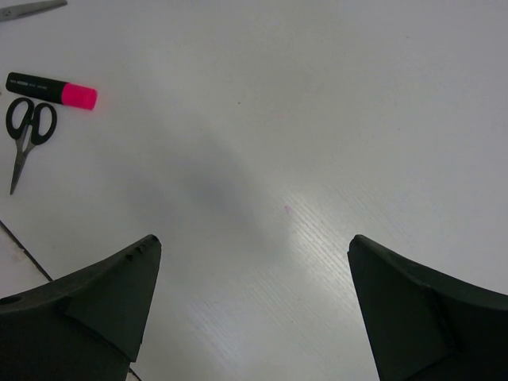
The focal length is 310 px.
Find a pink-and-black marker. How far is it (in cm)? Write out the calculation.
Location: (50, 90)
Edges: (6, 81), (96, 100)
Size in pixels = √((96 − 6)² + (100 − 81)²) = 92 px
Actual size ≈ 10.4 cm
Depth = focal length × actual size / size in pixels = 310 × 10.4 / 92 = 35.0 cm
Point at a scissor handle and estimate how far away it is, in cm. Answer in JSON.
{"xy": [32, 115], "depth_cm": 37.0}
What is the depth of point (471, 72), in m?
0.37
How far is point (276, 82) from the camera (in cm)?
37.2
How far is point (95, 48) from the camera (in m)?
0.38
